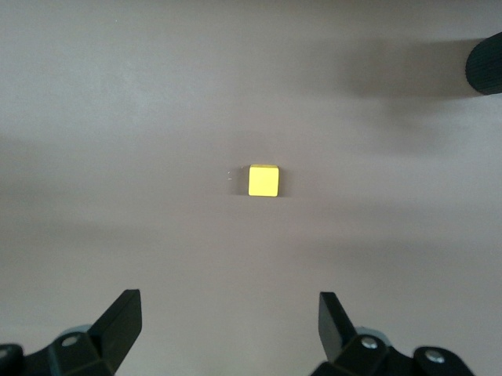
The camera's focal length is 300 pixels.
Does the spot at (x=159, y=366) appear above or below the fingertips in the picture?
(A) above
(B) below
(B) below
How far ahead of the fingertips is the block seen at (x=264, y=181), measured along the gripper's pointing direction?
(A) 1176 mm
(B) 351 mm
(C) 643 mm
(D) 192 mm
(B) 351 mm
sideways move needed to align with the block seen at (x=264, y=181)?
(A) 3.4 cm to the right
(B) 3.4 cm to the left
(A) 3.4 cm to the right
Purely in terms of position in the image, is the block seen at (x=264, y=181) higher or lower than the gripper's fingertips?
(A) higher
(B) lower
(A) higher
